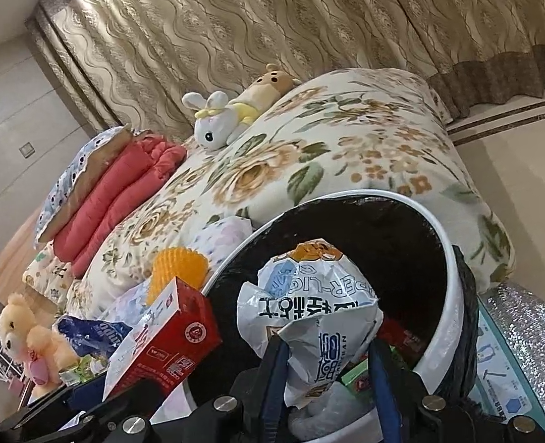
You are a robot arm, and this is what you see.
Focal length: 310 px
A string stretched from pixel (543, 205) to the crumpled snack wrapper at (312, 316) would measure 89.5 centimeters.
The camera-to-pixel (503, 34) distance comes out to 93.9 centimeters.
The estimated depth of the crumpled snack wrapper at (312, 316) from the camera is 11.7 centimeters.
